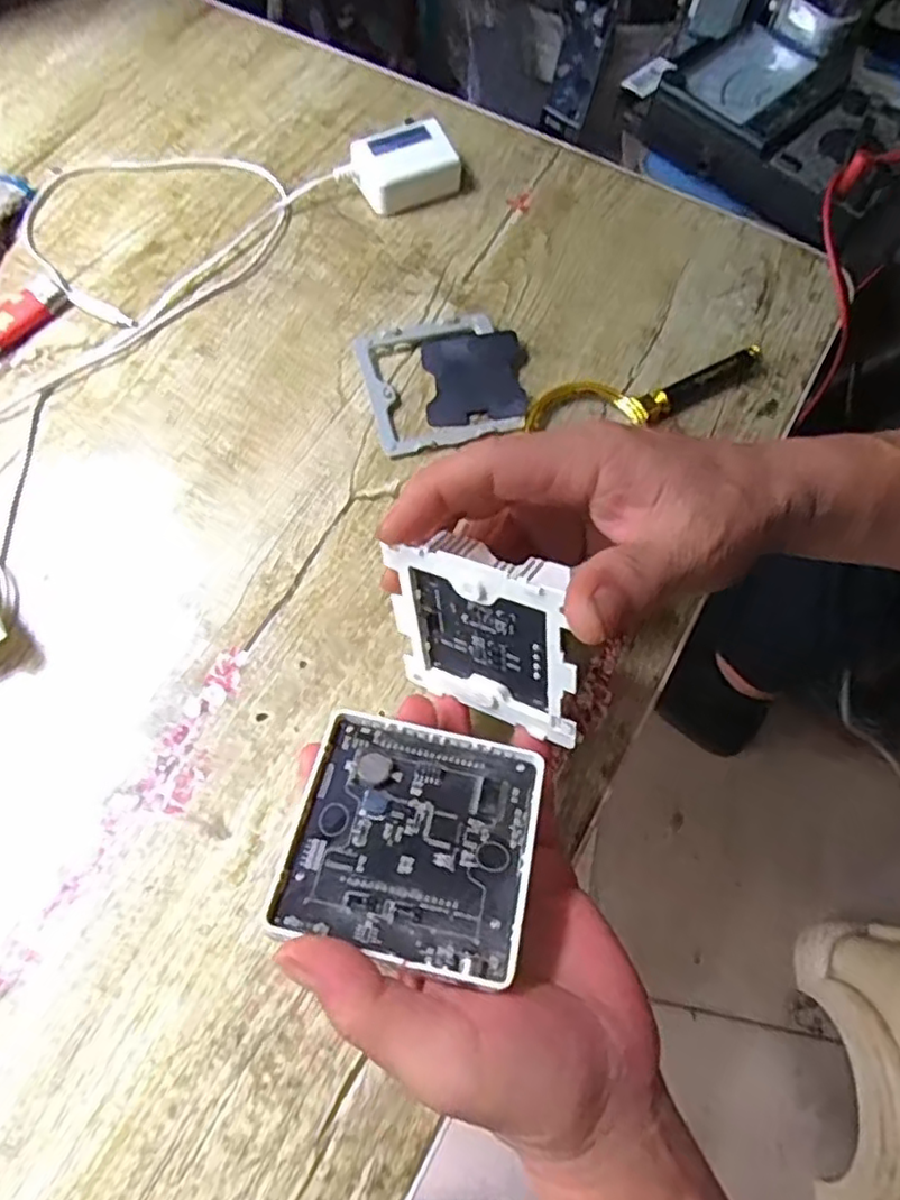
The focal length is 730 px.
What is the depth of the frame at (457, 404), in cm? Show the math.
Edges: (365, 389), (526, 355)
Actual size ≈ 9.6 cm
Size in the image = √((526 − 365)² + (389 − 355)²) = 165 px
Depth = focal length × actual size / size in the image = 730 × 9.6 / 165 = 42.5 cm
